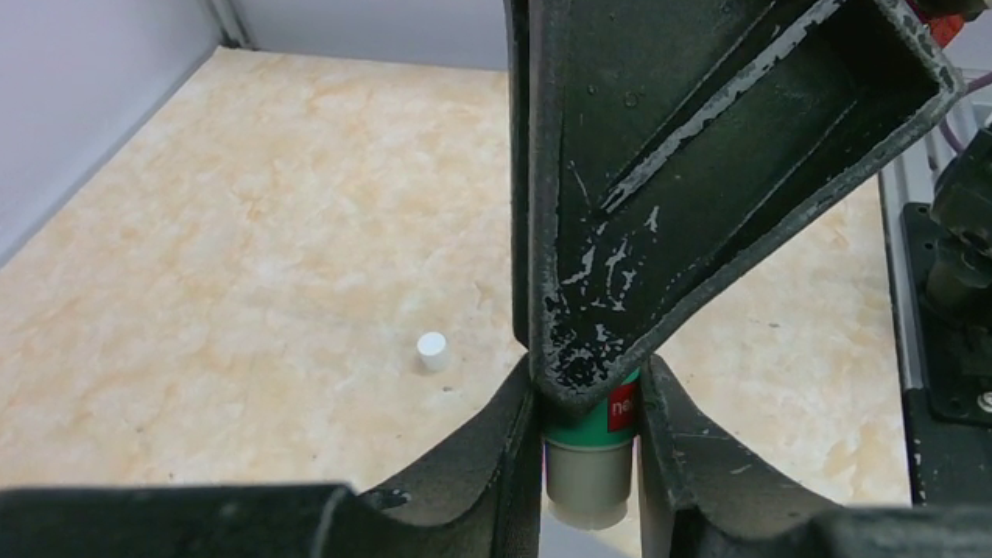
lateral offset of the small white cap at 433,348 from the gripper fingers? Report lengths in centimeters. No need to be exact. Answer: Left 11 centimeters.
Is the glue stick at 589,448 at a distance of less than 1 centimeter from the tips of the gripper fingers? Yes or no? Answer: No.
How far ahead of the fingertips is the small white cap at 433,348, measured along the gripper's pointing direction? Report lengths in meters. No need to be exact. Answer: 0.18 meters.
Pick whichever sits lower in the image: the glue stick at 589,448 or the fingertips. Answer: The glue stick at 589,448.
